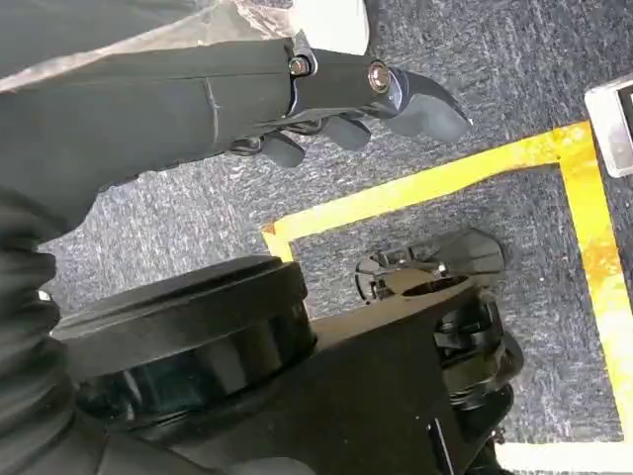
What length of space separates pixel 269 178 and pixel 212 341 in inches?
25.90

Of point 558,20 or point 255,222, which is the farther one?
point 255,222

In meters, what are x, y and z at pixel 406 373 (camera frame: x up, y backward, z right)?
(-0.066, -0.204, 0.044)

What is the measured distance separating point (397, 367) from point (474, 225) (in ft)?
1.581

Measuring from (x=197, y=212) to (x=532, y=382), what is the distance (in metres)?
0.690

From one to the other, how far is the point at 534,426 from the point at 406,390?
0.561 metres

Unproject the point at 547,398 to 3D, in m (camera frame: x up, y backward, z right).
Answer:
(-0.243, -0.611, 0.349)

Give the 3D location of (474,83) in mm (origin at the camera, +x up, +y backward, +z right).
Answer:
(225, -603, 231)

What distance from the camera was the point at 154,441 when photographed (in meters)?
0.146

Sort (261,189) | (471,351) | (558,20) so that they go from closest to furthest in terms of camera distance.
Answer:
(471,351) → (558,20) → (261,189)

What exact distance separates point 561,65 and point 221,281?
58.5cm

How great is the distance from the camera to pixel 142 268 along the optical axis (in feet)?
3.249

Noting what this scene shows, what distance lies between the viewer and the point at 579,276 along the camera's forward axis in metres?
0.571

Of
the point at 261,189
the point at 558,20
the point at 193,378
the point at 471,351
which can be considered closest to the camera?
the point at 193,378

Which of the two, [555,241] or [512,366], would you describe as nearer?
[512,366]

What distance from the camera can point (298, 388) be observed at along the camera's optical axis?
0.166m

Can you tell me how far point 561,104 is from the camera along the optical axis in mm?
553

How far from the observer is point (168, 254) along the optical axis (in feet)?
3.102

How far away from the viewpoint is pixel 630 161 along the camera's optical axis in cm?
52.1

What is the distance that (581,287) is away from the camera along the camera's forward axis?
0.571m

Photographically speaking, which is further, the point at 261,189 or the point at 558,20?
the point at 261,189

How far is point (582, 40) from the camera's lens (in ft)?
1.747

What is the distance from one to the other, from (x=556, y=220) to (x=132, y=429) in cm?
59.2
